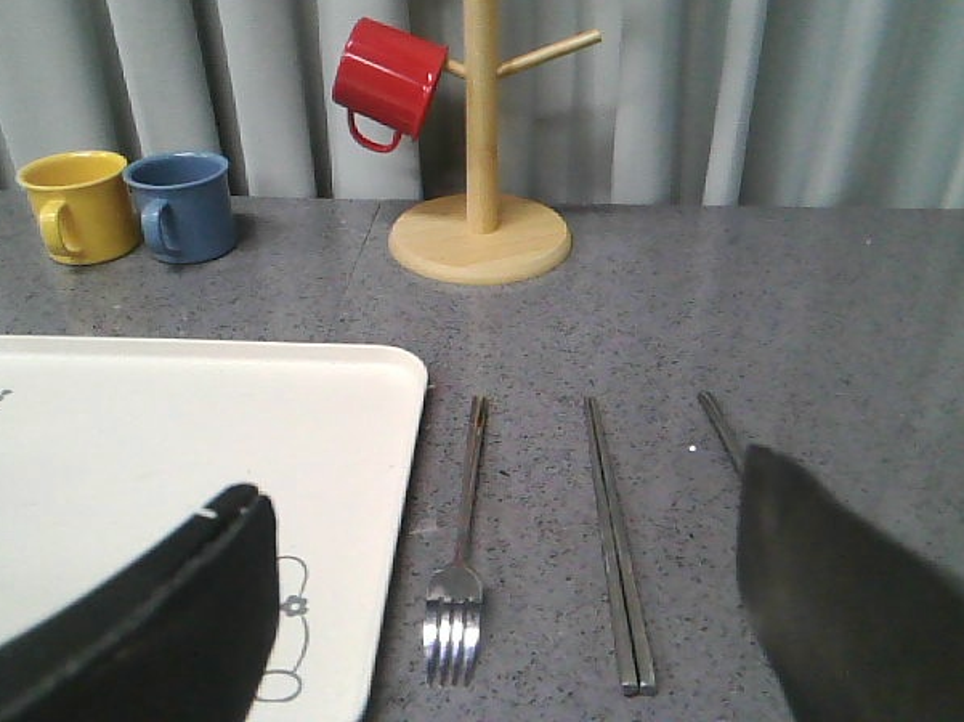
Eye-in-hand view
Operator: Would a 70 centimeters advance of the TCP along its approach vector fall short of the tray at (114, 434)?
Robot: no
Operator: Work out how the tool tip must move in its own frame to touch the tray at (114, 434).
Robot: Move the gripper 214 millimeters to the left, 141 millimeters down and 286 millimeters forward.
